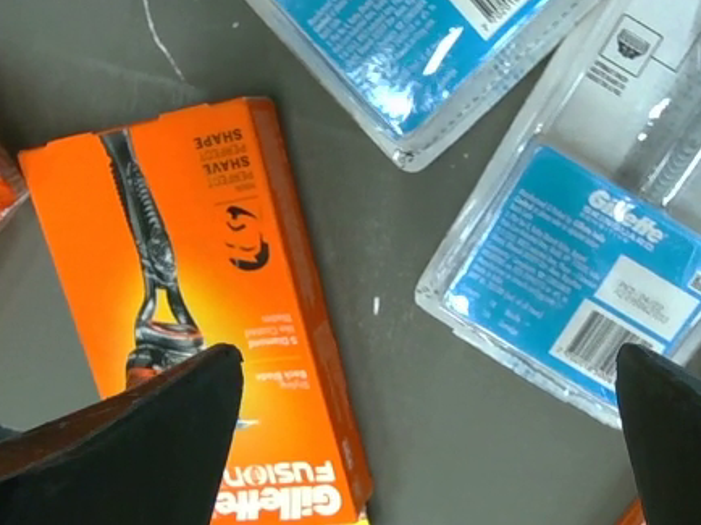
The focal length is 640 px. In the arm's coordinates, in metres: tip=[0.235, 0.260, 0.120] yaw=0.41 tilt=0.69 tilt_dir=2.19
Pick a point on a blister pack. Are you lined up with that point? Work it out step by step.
Blister pack: pixel (685, 125)
Where the gripper would land if lowered straight down: (468, 280)
Offset right in the image ≈ 0.074 m
Offset up in the image ≈ 0.056 m
Image right, in the arm's axes = (cos(yaw), sin(yaw)) = (cos(0.41), sin(0.41)) = (0.917, 0.399)
Image up, in the arm's axes = (-sin(yaw), cos(yaw)) = (-0.399, 0.917)
Move = offset right * image right + offset up * image up = 0.074 * (0.917, 0.399) + 0.056 * (-0.399, 0.917) = (0.046, 0.081) m
New position = tip + move = (0.235, 0.260) + (0.046, 0.081) = (0.281, 0.341) m
Length of the move = sqrt(0.046^2 + 0.081^2) = 0.093 m
Lined up (within 0.02 m)? 0.093 >= 0.02, so no
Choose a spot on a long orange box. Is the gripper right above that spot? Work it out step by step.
Long orange box: pixel (175, 233)
Where the gripper would land if lowered straight down: (468, 280)
Offset right in the image ≈ -0.114 m
Offset up in the image ≈ 0.014 m
Image right, in the arm's axes = (cos(yaw), sin(yaw)) = (cos(0.41), sin(0.41)) = (0.917, 0.399)
Image up, in the arm's axes = (-sin(yaw), cos(yaw)) = (-0.399, 0.917)
Move = offset right * image right + offset up * image up = -0.114 * (0.917, 0.399) + 0.014 * (-0.399, 0.917) = (-0.110, -0.033) m
New position = tip + move = (0.235, 0.260) + (-0.110, -0.033) = (0.125, 0.227) m
Length of the move = sqrt((-0.110)^2 + (-0.033)^2) = 0.115 m
Lined up (within 0.02 m)? 0.115 >= 0.02, so no
